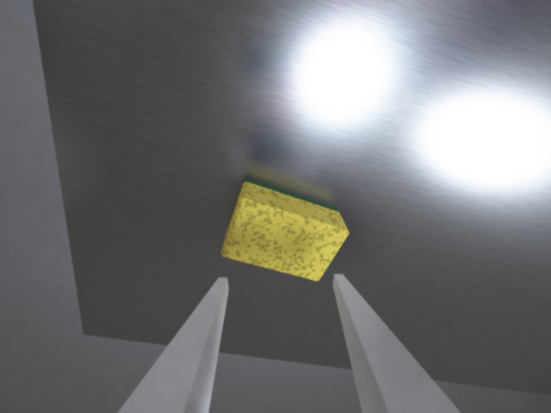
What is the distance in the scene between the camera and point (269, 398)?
7.405ft

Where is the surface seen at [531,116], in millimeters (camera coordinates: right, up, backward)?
(192, 67, -185)

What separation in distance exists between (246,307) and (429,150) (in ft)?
0.784

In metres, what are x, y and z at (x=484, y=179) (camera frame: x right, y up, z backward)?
(0.178, 0.023, -0.210)

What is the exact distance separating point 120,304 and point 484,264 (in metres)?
0.393

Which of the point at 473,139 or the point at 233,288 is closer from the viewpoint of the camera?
the point at 473,139

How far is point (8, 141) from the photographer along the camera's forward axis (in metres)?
1.056

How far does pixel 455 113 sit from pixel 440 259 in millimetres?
147

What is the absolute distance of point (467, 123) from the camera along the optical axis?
7.32 inches

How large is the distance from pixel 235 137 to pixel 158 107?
0.056 metres

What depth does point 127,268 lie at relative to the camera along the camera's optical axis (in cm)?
24.7

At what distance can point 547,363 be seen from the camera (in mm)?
362

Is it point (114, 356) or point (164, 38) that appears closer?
point (164, 38)

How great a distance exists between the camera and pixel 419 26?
15.5 centimetres

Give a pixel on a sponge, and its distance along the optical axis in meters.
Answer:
(283, 231), 0.184 meters

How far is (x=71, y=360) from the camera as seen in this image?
1.865 metres

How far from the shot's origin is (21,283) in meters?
1.464

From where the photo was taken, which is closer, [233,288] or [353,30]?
[353,30]
